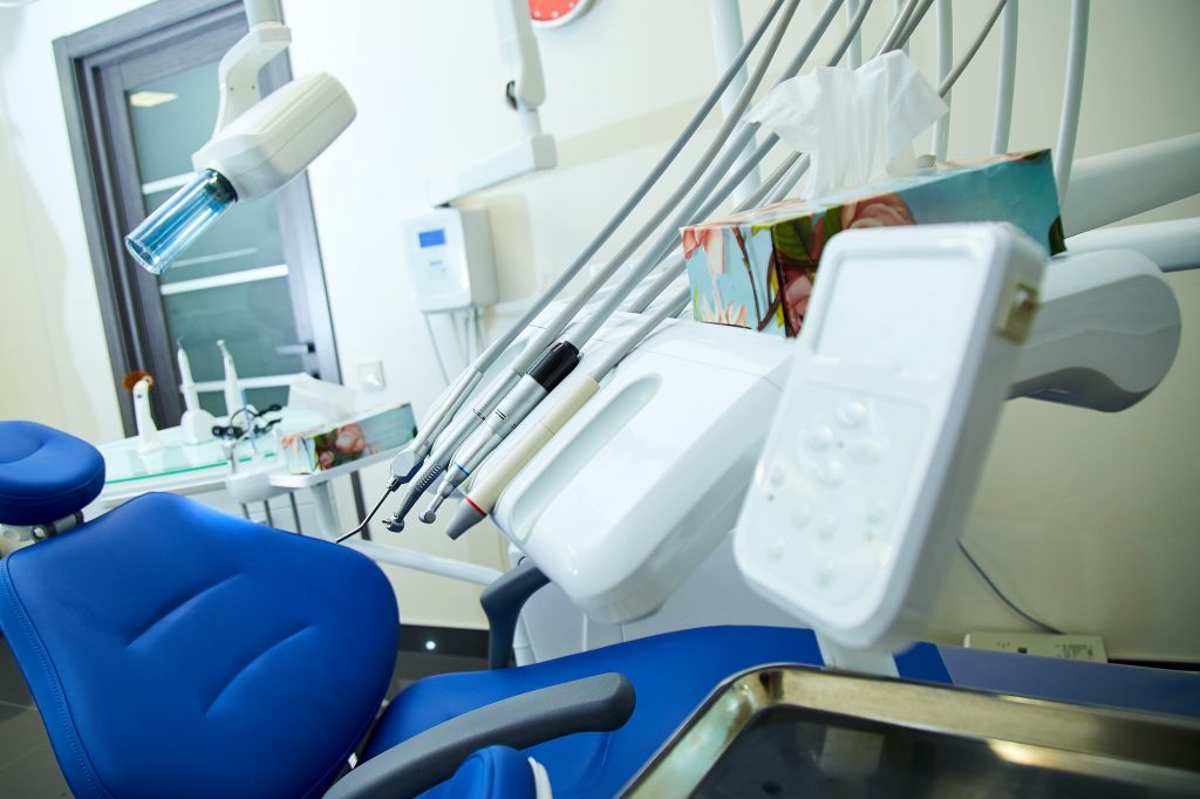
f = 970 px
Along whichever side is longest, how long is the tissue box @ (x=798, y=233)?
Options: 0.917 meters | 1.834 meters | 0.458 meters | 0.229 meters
0.229 meters

